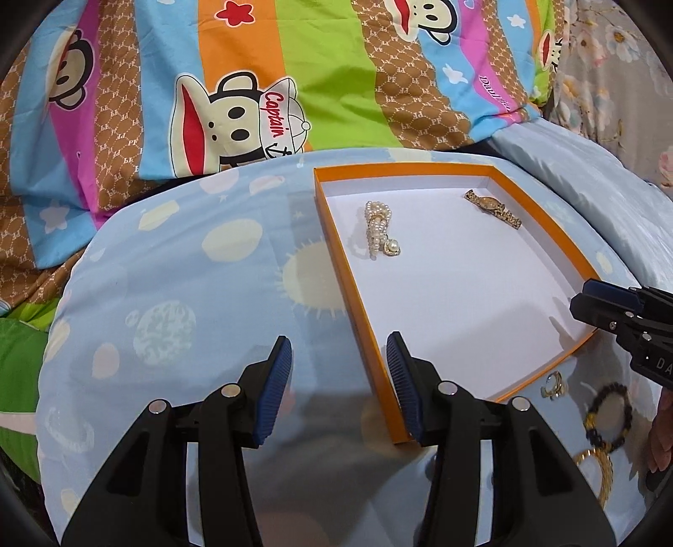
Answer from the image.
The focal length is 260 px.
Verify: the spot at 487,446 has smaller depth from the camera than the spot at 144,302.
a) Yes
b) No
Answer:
a)
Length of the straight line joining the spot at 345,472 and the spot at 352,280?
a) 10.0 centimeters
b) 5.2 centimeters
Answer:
a)
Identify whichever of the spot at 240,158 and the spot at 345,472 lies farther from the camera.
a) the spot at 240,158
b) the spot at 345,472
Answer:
a)
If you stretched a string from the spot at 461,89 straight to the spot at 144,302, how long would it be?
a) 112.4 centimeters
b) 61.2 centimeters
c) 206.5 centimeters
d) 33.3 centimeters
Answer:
b)
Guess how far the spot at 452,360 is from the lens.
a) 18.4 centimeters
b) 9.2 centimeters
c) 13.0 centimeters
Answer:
c)
